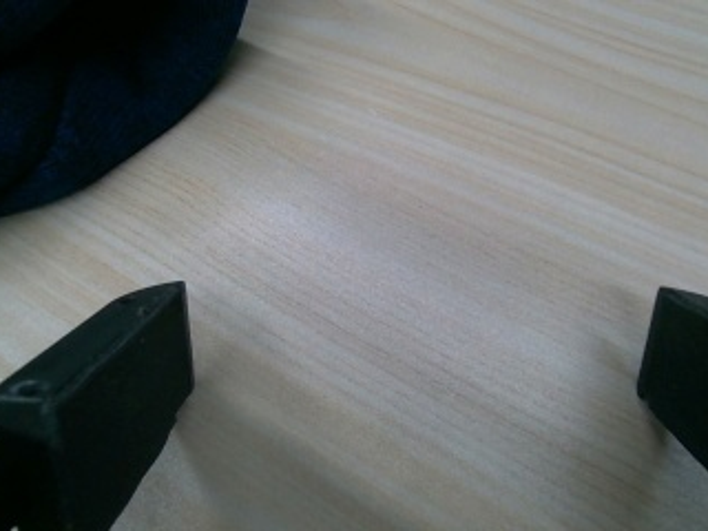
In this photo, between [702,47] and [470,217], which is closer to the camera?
[470,217]

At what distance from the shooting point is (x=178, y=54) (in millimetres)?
130

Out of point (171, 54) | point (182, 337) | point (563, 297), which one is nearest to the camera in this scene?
point (182, 337)

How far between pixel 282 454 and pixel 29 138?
0.092 m

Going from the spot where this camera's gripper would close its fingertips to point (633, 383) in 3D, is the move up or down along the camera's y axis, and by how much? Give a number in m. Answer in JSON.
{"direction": "down", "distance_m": 0.018}

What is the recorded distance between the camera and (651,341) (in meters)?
0.081

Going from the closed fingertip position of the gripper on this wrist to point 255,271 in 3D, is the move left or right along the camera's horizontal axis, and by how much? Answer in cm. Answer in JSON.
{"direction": "left", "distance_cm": 3.5}

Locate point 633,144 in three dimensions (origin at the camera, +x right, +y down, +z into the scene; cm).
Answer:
(7.5, -3.2, 12.5)

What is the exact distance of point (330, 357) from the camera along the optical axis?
103 mm

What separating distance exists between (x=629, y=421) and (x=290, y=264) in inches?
3.12

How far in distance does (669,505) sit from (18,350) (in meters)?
0.136

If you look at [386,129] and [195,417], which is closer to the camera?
[195,417]

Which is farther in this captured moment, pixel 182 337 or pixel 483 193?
pixel 483 193

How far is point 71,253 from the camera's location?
0.117 metres

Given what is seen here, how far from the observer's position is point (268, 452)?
9.5cm

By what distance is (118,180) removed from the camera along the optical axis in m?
0.126

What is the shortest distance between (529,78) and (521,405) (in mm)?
94

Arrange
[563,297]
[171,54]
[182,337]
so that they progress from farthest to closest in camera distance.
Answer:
1. [171,54]
2. [563,297]
3. [182,337]

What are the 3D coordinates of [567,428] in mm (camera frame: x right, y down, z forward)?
(43, 33, 95)

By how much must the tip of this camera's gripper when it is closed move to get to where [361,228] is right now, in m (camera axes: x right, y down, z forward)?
(-0.010, -0.015, 0.005)

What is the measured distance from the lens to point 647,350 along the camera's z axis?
3.28 inches

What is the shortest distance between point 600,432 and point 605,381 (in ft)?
0.035

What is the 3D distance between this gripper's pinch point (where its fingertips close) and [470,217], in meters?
0.025

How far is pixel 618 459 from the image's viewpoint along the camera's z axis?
0.301 ft

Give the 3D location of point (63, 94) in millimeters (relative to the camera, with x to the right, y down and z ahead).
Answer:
(-71, -42, 119)

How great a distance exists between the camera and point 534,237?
11.4cm

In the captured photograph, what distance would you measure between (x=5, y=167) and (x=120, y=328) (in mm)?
73
